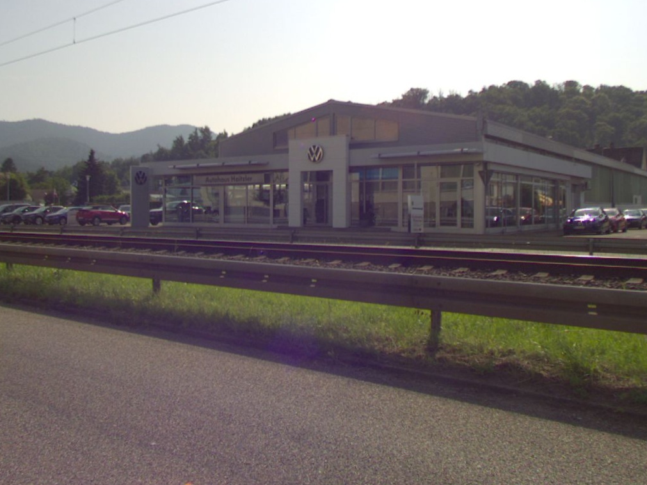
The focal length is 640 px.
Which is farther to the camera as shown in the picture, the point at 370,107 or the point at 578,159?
the point at 578,159

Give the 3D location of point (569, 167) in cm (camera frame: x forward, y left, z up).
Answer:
(4066, -1519, 456)

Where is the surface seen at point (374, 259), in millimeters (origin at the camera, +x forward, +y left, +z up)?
(11871, -907, -287)

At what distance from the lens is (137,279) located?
9116 millimetres

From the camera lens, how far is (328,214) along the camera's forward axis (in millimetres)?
33744

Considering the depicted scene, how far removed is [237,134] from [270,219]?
17.7 ft

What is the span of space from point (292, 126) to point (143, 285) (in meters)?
26.6

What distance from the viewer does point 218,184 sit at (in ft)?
123

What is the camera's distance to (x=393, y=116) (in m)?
31.5

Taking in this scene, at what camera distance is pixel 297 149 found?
108 ft

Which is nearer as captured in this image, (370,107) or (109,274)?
(109,274)

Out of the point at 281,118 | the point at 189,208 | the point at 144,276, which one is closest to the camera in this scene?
the point at 144,276

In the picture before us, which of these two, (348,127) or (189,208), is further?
(189,208)

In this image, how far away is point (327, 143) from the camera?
3197 centimetres

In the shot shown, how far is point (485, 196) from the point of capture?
94.9 ft

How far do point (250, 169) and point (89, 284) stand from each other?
2609 cm

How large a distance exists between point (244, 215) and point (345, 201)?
25.6 feet

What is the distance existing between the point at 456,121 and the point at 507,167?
3.58 m

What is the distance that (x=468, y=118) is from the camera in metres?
29.4

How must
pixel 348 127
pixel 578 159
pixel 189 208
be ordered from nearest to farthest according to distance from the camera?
1. pixel 348 127
2. pixel 189 208
3. pixel 578 159

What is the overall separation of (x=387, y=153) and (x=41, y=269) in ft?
71.3

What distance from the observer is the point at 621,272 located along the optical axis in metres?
9.44

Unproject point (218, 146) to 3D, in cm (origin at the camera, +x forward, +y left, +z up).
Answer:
(3781, 632, 565)
